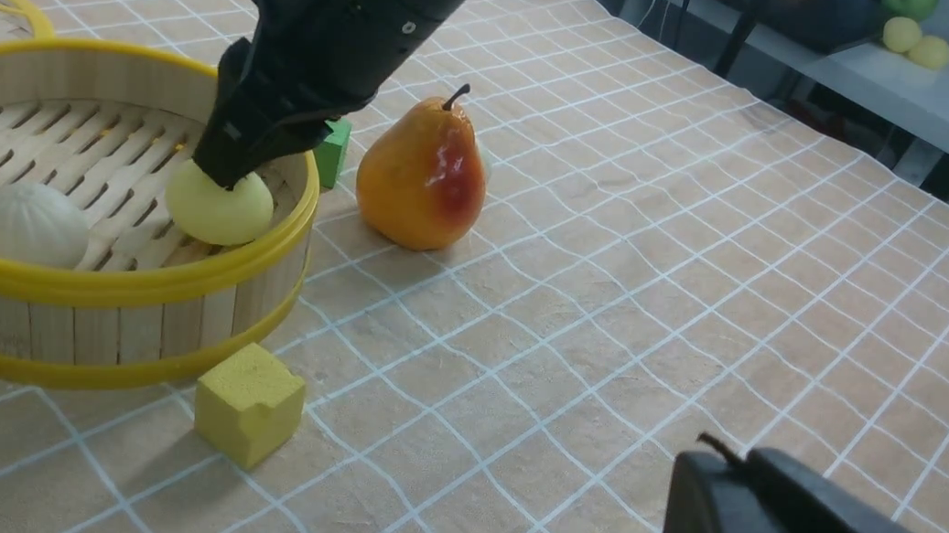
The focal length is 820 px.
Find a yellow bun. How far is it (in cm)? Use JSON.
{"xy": [221, 216], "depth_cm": 41.4}
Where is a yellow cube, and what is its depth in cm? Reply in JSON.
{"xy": [250, 394], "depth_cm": 36.7}
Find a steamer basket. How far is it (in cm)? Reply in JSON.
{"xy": [67, 113], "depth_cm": 50.1}
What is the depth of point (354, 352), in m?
0.462
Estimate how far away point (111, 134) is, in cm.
49.3
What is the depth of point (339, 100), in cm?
35.0
